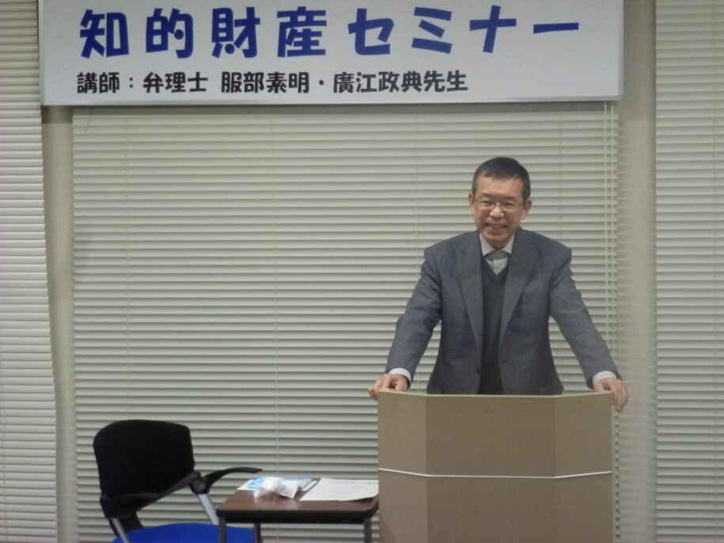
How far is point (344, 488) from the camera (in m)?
4.94
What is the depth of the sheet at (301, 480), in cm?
505.0
